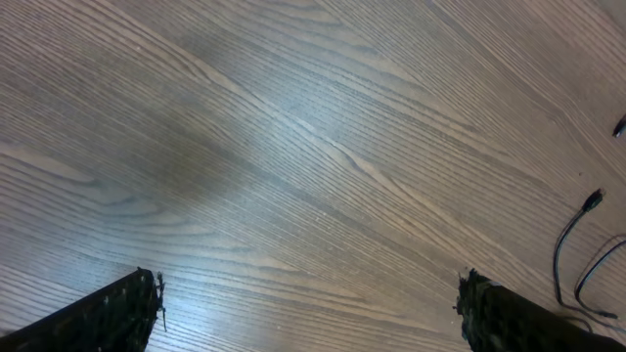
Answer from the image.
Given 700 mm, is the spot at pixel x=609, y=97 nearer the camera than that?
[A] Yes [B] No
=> A
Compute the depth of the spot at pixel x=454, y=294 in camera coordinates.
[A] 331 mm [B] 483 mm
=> B
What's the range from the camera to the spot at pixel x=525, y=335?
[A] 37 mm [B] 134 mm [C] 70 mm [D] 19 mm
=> C
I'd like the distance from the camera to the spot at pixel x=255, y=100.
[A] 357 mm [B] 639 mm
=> A
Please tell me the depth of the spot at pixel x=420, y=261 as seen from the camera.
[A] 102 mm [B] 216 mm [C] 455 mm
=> C
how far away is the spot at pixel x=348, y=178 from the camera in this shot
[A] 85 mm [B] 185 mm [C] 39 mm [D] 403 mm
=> D
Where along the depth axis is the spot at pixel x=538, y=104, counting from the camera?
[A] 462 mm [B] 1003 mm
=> A
